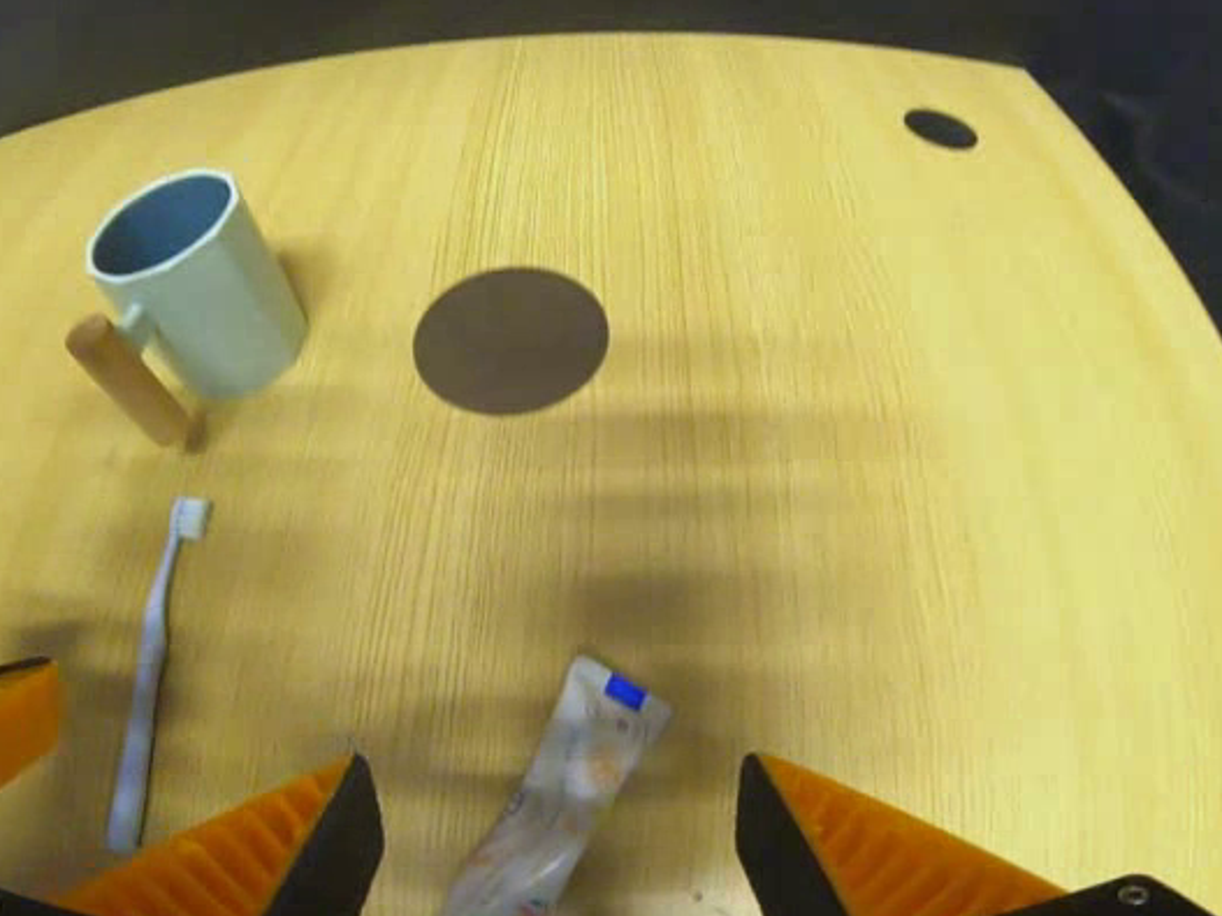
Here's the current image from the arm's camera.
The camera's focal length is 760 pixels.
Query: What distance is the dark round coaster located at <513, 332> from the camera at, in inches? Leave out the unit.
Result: 11.9
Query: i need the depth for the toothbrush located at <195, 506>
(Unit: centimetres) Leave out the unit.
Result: 27.3
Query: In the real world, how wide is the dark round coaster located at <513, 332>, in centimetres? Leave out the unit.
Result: 7.8
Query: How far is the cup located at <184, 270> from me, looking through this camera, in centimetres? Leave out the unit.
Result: 23.2
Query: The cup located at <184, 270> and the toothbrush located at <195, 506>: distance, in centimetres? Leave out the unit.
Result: 10.1
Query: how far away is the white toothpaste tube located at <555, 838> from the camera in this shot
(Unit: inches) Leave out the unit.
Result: 7.4
